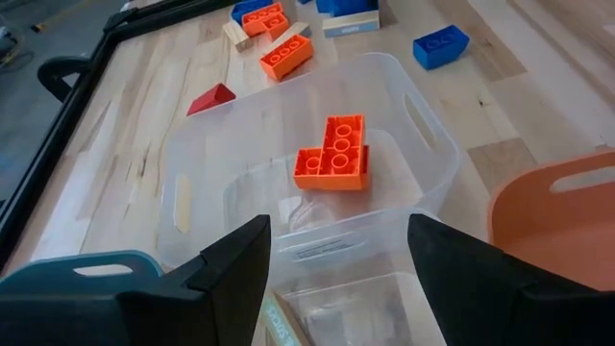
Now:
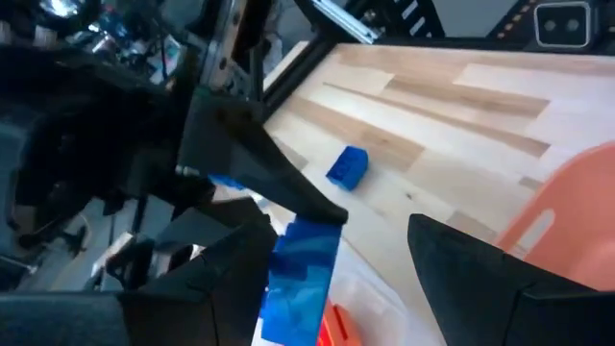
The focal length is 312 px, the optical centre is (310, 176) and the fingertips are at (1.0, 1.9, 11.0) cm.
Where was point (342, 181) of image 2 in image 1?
[428, 54]
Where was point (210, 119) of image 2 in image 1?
out of view
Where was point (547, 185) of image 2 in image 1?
out of view
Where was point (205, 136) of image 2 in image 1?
out of view
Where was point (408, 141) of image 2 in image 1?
[514, 57]
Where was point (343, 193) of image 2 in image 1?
[419, 67]
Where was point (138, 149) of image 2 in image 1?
out of view
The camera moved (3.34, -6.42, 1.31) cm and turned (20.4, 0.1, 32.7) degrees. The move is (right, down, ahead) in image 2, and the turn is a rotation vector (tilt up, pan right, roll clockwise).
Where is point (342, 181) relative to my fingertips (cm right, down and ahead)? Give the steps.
Same point in image 1: (428, 54)
Lens distortion: small
With the camera's turn undone = (428, 54) rotated by (-20.4, -0.1, -32.7) degrees = (369, 126)
Parallax in y = 126 - 181 = -55 px
Pixels from centre = 126 - 176 = -50 px
Depth = (focal length * move down - pixels from centre * move ahead) / parallax = (312 * (-6.42) - (-50) * 1.31) / (-55) = (-2003.04 - (-65.5)) / (-55) = -1937.54 / (-55) = 35.2 cm
Right of the camera = (x - centre x) * depth / focal length = (342 - 310) * 35.2 / 312 = 3.6 cm
Down from the camera = (y - centre y) * depth / focal length = (181 - 176) * 35.2 / 312 = 0.6 cm
From the fingertips = (right, down, depth) - fingertips = (3.6, 0.6, 35.2) - (1.0, 1.9, 11.0) = (2.6, -1.3, 24.2) cm
Is that point where the fingertips would close? no
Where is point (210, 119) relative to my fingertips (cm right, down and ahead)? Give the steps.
Same point in image 1: out of view, so can't triangulate
Estimated depth ≈ 13.1 cm
Right of the camera = (x - centre x) * depth / focal length = (210 - 310) * 13.1 / 312 = -4.2 cm
Down from the camera = (y - centre y) * depth / focal length = (119 - 176) * 13.1 / 312 = -2.4 cm
From the fingertips = (right, down, depth) - fingertips = (-4.2, -2.4, 13.1) - (1.0, 1.9, 11.0) = (-5.2, -4.3, 2.1) cm
Is that point where the fingertips would close? no
